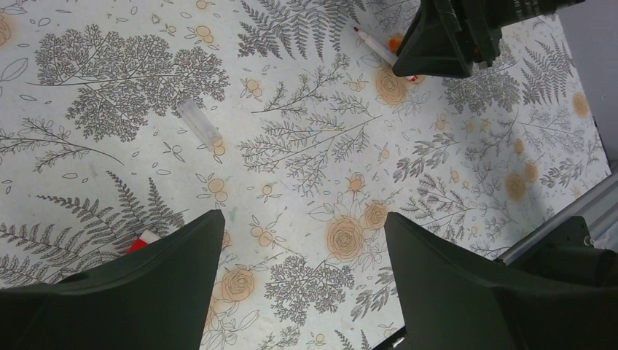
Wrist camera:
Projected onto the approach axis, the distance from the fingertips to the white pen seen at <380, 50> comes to 237 mm.
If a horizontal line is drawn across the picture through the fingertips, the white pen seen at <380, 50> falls above it.
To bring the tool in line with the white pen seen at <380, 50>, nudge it right.
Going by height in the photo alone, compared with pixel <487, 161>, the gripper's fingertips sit lower.
